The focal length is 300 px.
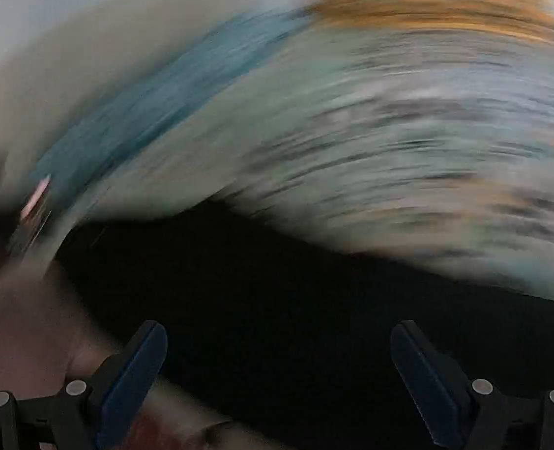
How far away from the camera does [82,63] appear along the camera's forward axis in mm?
840

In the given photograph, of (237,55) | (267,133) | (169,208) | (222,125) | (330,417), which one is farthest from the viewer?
(237,55)

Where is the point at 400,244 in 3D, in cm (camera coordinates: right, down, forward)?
(12.3, 1.9, 28.5)

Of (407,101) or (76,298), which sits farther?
(407,101)

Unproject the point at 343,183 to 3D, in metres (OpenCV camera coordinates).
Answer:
(0.088, -0.055, 0.392)

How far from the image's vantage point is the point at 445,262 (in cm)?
25.1

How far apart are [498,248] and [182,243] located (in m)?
0.37

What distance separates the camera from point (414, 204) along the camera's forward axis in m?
0.32

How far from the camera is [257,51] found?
1.09 m

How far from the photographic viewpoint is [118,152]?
2.506 feet

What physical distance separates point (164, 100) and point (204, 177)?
0.49 meters

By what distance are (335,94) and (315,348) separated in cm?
54.3

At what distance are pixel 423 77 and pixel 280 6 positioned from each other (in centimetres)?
207.7

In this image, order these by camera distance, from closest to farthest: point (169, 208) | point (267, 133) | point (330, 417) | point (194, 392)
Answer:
point (330, 417)
point (194, 392)
point (169, 208)
point (267, 133)

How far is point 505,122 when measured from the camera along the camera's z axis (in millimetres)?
369

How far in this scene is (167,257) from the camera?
36.5cm

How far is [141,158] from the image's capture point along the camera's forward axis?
2.320 feet

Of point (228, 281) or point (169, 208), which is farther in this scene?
point (169, 208)

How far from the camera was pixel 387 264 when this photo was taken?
27.0cm

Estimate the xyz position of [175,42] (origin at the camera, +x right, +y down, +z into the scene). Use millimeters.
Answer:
(-470, -855, 1166)

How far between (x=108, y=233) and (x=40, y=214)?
1.403 ft

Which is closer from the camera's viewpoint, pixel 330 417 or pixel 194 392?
pixel 330 417

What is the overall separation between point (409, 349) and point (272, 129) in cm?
53.7
